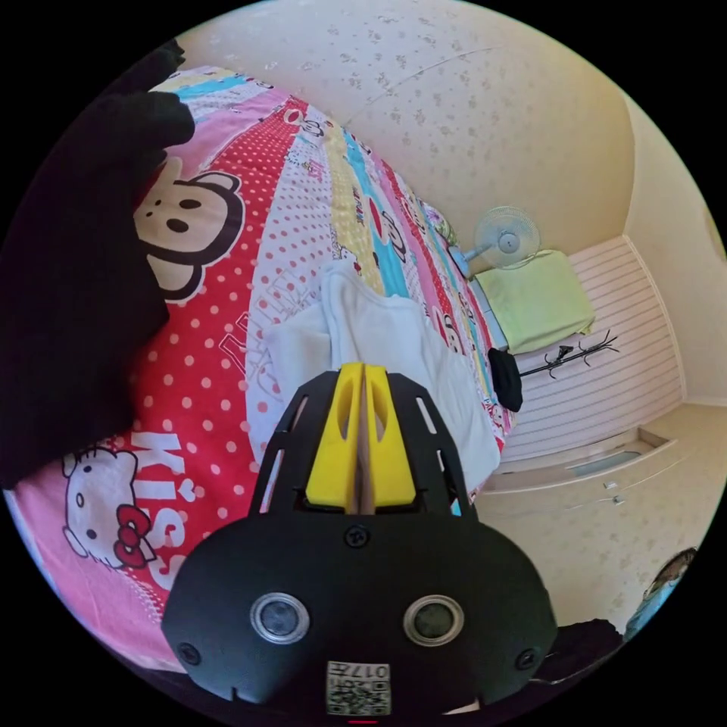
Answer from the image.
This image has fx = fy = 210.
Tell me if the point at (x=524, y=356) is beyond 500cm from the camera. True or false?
false
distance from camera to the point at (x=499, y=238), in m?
1.07m
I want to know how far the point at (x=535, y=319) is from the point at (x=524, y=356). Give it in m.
0.48m
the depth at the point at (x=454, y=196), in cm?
114cm
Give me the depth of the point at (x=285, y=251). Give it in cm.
21cm
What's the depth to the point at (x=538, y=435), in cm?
195cm
